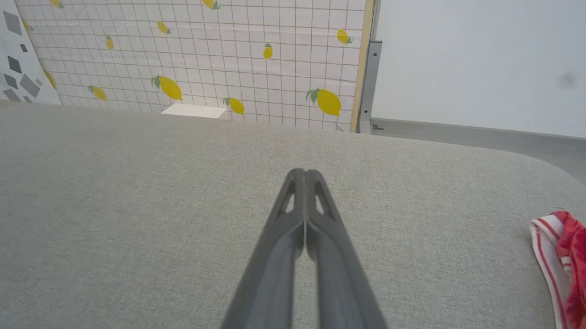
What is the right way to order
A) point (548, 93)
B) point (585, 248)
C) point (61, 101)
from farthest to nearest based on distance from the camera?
point (61, 101)
point (548, 93)
point (585, 248)

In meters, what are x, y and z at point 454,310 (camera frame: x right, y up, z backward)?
(0.125, -0.113, -0.219)

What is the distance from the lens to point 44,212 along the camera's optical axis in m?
0.294

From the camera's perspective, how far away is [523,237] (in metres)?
0.278

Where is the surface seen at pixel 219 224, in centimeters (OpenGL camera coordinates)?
(-7.2, -5.9, -28.3)

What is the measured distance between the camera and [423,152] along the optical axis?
1.337 ft

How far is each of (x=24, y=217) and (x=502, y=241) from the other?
19.13 inches

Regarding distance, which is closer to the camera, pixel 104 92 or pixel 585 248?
pixel 585 248

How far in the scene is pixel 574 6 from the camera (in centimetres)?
77.3

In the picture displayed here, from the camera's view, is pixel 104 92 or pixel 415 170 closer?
pixel 415 170

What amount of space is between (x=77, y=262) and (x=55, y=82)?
4.250 ft

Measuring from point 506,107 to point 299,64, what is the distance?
30.21 inches

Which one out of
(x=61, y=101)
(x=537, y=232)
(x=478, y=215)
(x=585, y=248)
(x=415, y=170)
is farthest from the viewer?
(x=61, y=101)

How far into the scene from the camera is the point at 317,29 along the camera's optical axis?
0.818 m

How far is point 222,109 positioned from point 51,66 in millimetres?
753

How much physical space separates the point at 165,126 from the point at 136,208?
0.646 ft

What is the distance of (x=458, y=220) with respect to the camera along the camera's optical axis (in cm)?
29.3

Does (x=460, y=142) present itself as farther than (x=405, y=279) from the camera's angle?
Yes

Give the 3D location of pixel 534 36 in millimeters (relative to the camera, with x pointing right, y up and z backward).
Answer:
(767, 407, -842)

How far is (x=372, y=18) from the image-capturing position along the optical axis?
809 millimetres

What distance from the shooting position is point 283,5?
0.800 m

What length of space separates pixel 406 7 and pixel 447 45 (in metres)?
0.190

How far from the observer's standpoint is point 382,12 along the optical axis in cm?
89.5
